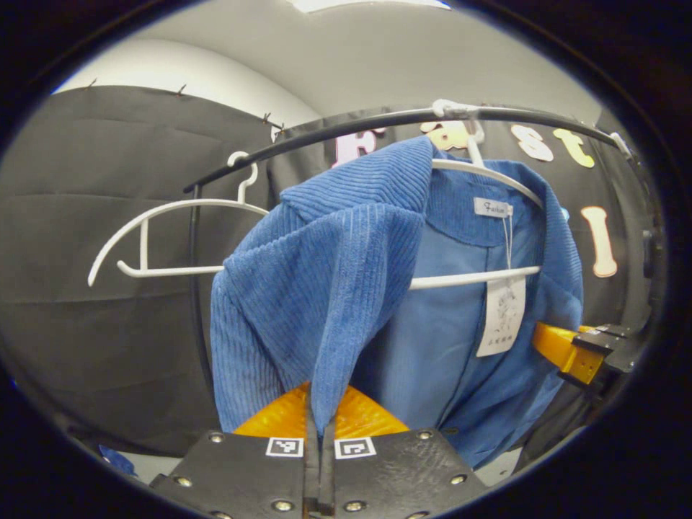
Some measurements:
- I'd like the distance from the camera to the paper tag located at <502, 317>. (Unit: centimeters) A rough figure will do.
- 18 cm
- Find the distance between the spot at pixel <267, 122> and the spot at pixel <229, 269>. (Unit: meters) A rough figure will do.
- 1.47 m
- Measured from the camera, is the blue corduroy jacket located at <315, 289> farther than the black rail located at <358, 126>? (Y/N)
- N
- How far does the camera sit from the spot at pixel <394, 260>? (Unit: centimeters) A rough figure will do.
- 10 cm
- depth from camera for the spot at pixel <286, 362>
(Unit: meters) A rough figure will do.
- 0.12 m
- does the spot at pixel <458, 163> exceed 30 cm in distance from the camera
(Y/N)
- N
